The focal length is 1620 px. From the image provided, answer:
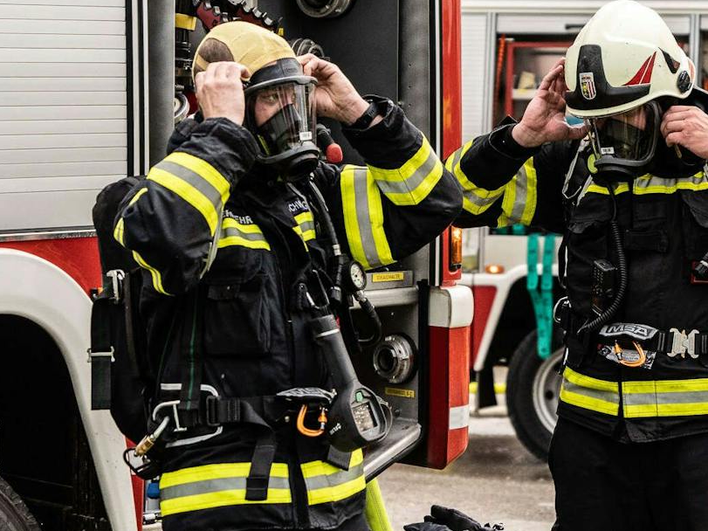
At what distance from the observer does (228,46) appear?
3404 millimetres

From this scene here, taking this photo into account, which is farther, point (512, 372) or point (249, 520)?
point (512, 372)

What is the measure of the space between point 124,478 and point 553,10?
533cm

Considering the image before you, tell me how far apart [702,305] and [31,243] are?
1.52 metres

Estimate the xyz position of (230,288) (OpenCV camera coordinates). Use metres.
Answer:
(-0.24, 0.05, 3.24)

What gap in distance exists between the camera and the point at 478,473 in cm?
844

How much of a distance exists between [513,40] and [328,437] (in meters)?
5.62

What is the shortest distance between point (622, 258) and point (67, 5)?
4.53ft

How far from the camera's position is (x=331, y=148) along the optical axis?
4.19m

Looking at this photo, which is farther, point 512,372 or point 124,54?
point 512,372

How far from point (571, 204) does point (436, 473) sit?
4.74 metres

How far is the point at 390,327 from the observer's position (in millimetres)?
4523

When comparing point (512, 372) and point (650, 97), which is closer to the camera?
point (650, 97)

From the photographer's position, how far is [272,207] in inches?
132

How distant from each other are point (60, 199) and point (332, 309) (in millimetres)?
666

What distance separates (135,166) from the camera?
12.2 feet

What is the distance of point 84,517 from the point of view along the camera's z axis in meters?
3.88

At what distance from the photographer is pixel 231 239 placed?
3.25m

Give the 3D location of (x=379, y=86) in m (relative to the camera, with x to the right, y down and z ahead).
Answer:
(0.07, -0.50, 4.51)

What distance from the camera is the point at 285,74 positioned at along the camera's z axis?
10.9 feet

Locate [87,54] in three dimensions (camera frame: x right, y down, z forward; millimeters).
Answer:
(-588, -468, 3633)
